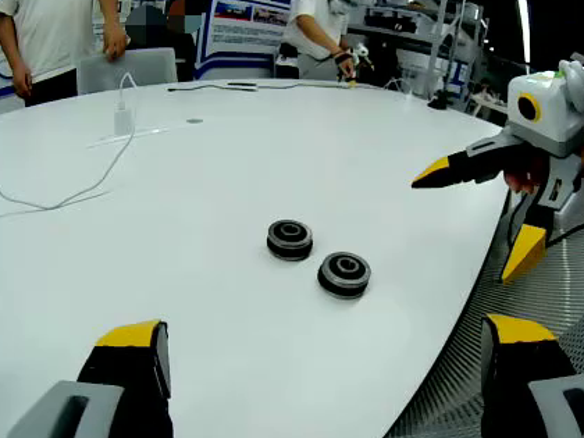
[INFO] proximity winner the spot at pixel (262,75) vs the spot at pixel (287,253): The spot at pixel (287,253)
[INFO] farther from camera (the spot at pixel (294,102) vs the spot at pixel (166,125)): The spot at pixel (294,102)
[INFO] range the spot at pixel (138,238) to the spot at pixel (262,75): 2871 millimetres
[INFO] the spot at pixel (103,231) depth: 265 millimetres
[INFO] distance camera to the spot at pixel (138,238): 269 millimetres
